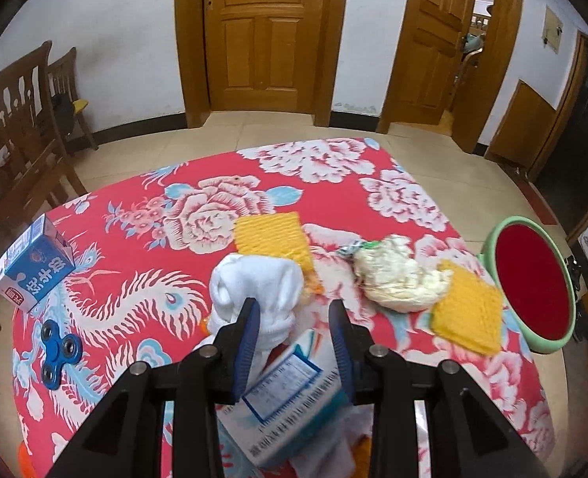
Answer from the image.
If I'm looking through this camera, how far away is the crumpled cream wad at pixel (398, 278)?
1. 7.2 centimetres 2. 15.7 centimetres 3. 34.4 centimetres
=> 2.
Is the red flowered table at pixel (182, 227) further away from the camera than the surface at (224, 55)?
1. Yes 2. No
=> 2.
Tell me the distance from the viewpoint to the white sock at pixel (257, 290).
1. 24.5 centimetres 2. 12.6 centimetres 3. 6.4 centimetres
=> 2.
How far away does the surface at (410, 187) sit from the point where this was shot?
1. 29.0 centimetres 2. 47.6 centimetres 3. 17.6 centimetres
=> 1.
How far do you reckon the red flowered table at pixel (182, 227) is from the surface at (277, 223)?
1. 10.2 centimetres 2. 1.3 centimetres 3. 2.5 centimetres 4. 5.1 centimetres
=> 1.
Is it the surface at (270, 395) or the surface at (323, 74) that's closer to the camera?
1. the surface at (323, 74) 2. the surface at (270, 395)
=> 2.
